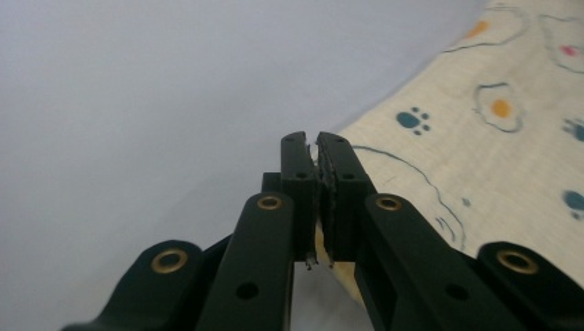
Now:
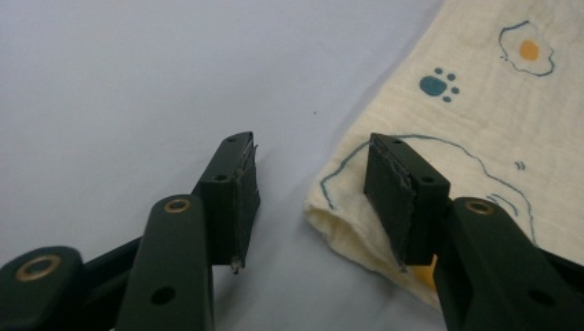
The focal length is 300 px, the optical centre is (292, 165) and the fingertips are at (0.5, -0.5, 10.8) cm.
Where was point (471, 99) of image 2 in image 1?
[438, 138]
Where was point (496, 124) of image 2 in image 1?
[454, 163]
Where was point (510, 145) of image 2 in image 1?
[462, 184]
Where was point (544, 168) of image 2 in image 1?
[484, 210]
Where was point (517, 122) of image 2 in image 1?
[472, 166]
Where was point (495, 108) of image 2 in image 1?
[456, 149]
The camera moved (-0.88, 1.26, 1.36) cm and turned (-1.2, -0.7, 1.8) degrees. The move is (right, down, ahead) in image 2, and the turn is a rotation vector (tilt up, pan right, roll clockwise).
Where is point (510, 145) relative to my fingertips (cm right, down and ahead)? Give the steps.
Same point in image 1: (462, 184)
Lens distortion: small
Corrected for the turn = (462, 184) rotated by (1.2, 0.7, -1.8) degrees = (467, 172)
Disparity in x = 467 - 510 = -43 px
Pixels from centre = 467 - 292 = 175 px
Depth = (focal length * move right - pixels from centre * move ahead) / disparity = (300 * (-0.88) - 175 * 1.36) / (-43) = (-264 - 238) / (-43) = -502 / (-43) = 11.7 cm
Right of the camera = (x - centre x) * depth / focal length = (510 - 292) * 11.7 / 300 = 8.5 cm
Down from the camera = (y - centre y) * depth / focal length = (145 - 165) * 11.7 / 300 = -0.8 cm
Offset = (right, down, depth) - fingertips = (8.5, -0.8, 11.7) - (0.5, -0.5, 10.8) = (8.0, -0.3, 0.9) cm
Between the fingers? no
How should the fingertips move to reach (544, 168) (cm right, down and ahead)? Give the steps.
Same point in image 1: (484, 210)
Lens distortion: small
Corrected for the turn = (484, 210) rotated by (1.2, 0.7, -1.8) degrees = (490, 198)
Disparity in x = 490 - 544 = -54 px
Pixels from centre = 490 - 292 = 198 px
Depth = (focal length * move right - pixels from centre * move ahead) / disparity = (300 * (-0.88) - 198 * 1.36) / (-54) = (-264 - 269.28) / (-54) = -533.28 / (-54) = 9.9 cm
Right of the camera = (x - centre x) * depth / focal length = (544 - 292) * 9.9 / 300 = 8.3 cm
Down from the camera = (y - centre y) * depth / focal length = (168 - 165) * 9.9 / 300 = 0.1 cm
Offset = (right, down, depth) - fingertips = (8.3, 0.1, 9.9) - (0.5, -0.5, 10.8) = (7.8, 0.6, -0.9) cm
Between the fingers? no
